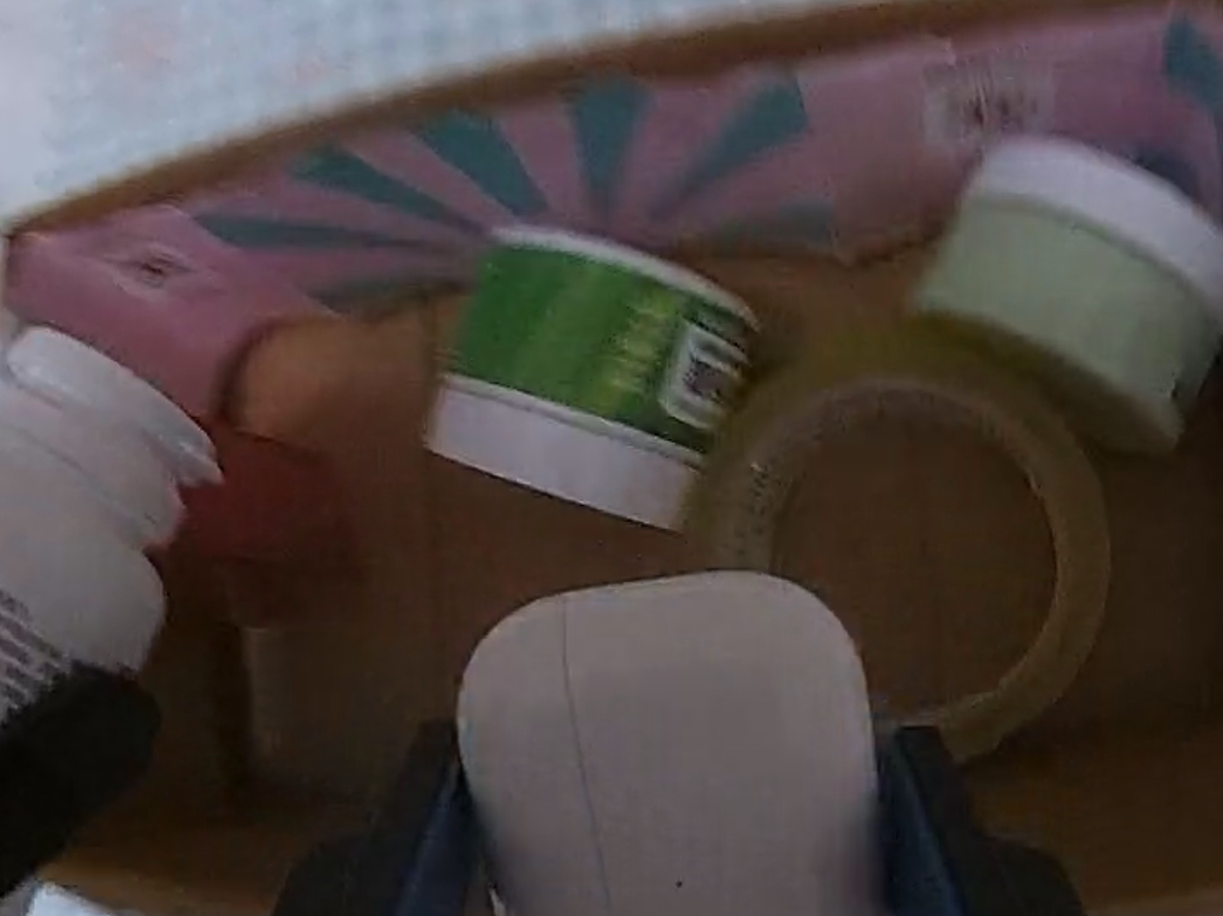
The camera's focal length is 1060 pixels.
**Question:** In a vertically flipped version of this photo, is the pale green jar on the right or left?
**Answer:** Right

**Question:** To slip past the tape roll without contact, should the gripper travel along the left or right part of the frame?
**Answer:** Left

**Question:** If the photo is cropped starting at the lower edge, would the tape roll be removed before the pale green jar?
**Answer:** Yes

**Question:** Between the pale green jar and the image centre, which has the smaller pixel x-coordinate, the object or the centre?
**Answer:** The centre

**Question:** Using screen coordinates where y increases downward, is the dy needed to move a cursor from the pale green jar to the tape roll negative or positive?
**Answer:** Positive

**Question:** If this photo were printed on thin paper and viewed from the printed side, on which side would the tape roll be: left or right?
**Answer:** Right

